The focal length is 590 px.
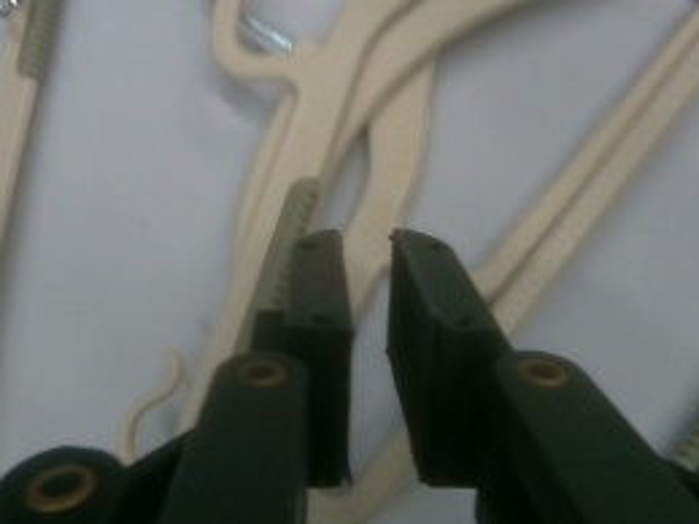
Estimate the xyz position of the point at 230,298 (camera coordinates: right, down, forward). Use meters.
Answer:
(-0.023, 0.007, 0.114)

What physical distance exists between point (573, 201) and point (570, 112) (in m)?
0.022

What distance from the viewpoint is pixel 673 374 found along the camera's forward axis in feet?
0.424

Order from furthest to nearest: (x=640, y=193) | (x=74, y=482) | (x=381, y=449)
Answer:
(x=640, y=193)
(x=381, y=449)
(x=74, y=482)

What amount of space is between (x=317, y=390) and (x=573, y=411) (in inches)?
1.14

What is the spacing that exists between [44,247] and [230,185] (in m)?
0.048

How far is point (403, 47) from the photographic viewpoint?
13.5cm

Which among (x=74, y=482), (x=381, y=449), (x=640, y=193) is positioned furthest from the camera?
(x=640, y=193)

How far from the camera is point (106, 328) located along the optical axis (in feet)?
0.444

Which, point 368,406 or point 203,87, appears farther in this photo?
point 203,87

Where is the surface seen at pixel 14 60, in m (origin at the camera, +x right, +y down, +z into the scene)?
(-0.088, -0.053, 0.146)

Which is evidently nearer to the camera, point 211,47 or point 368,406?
point 368,406

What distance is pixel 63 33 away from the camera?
0.480ft

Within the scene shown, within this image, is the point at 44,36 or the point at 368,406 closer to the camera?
the point at 368,406

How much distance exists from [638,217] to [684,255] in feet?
0.041

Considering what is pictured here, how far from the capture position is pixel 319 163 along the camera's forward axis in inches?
4.42

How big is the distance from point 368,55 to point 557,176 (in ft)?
0.169

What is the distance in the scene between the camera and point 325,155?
11.5cm

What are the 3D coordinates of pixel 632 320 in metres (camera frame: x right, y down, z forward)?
(0.061, 0.012, 0.131)

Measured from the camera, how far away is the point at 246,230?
12.1 cm

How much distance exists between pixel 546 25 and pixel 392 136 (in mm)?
47

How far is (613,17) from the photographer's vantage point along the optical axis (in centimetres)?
14.1

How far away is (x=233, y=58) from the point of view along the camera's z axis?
142 mm
